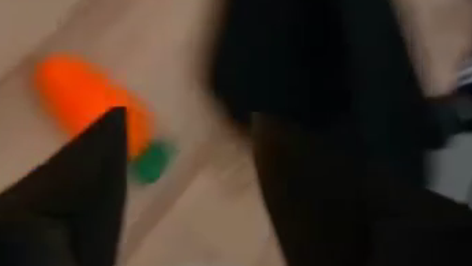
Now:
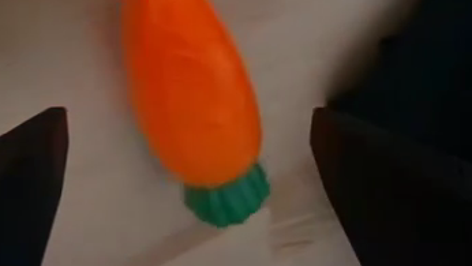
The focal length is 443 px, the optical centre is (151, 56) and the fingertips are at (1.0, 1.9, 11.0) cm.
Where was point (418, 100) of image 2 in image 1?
[254, 62]
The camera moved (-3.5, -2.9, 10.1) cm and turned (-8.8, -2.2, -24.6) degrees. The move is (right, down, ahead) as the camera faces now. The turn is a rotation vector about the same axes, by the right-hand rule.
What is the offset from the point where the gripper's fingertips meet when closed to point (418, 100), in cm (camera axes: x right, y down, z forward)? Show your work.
Match in image 1: (254, 62)
Lens distortion: small
Corrected for the turn = (254, 62) rotated by (8.8, 2.2, 24.6) degrees = (274, 42)
Disparity in x = 274 - 418 = -144 px
Pixels from centre = 274 - 151 = 123 px
Depth = (focal length * move right - pixels from centre * move ahead) / disparity = (443 * (-3.5) - 123 * 10.1) / (-144) = (-1550.5 - 1242.3) / (-144) = -2792.8 / (-144) = 19.4 cm
Right of the camera = (x - centre x) * depth / focal length = (418 - 151) * 19.4 / 443 = 11.7 cm
Down from the camera = (y - centre y) * depth / focal length = (100 - 56) * 19.4 / 443 = 1.9 cm
From the fingertips = (right, down, depth) - fingertips = (11.7, 1.9, 19.4) - (1.0, 1.9, 11.0) = (10.7, 0.0, 8.4) cm
Would closing now pinch that exact spot? no
